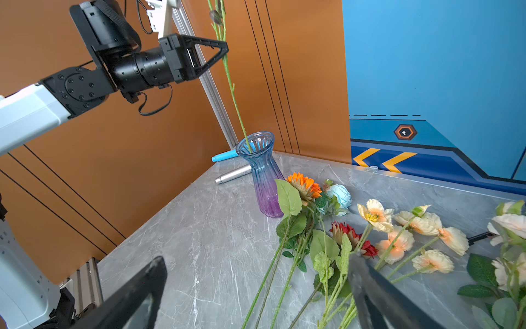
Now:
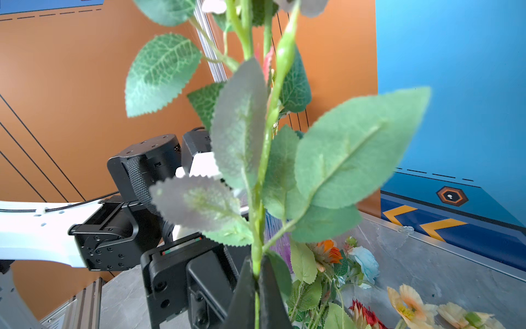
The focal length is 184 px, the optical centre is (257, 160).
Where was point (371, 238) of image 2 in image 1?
[345, 179]
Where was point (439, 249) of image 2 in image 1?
[397, 178]
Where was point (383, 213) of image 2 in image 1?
[353, 159]
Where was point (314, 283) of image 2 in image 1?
[300, 214]
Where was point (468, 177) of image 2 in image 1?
[416, 113]
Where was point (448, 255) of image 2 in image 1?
[403, 181]
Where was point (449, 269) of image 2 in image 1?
[404, 190]
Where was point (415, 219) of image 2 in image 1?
[379, 159]
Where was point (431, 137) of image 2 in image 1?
[388, 82]
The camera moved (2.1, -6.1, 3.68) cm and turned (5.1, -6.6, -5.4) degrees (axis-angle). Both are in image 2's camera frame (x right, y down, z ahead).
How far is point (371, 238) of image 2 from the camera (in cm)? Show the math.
Same point in image 1: (345, 179)
Lens distortion: small, but non-square pixels can throw off triangulation
Estimated depth ≈ 49.3 cm
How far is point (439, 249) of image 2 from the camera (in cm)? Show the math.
Same point in image 1: (397, 178)
Lens distortion: small, but non-square pixels can throw off triangulation
Estimated depth ≈ 42.4 cm
